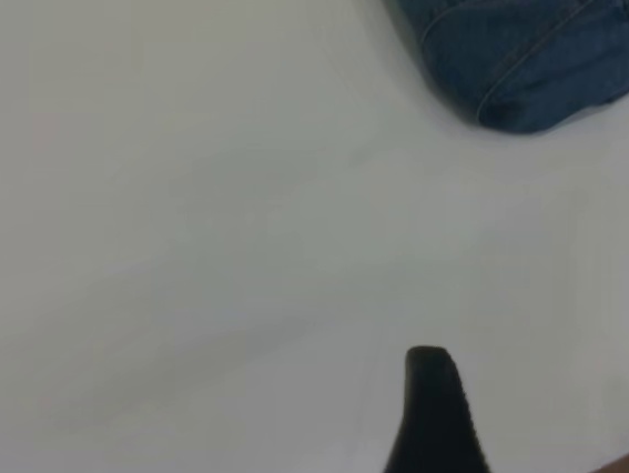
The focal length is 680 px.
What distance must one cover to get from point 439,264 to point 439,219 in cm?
3.5

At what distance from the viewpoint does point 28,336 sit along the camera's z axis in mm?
442

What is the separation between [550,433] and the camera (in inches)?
16.51

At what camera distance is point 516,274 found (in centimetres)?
46.5

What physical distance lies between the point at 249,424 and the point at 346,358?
74 mm

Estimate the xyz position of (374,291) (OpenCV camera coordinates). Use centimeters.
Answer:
(4.1, 3.7, 45.8)

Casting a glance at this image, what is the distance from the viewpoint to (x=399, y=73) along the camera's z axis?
0.538 meters

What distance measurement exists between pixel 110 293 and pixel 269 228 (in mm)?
115

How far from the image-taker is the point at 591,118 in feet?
1.715

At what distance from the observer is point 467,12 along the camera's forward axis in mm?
518

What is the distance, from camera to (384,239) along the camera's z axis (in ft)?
1.559

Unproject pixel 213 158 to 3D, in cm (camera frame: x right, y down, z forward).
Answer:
(-7.4, -5.8, 50.2)

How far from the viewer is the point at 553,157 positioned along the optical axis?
50.7 centimetres

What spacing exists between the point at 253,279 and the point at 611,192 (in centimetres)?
26.7
